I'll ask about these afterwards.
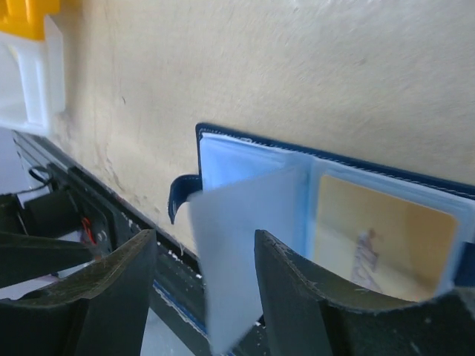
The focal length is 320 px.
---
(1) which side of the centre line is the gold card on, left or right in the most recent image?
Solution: right
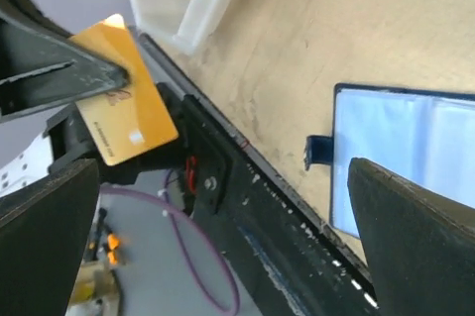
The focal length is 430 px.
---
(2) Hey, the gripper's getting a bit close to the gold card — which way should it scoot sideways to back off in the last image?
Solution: right
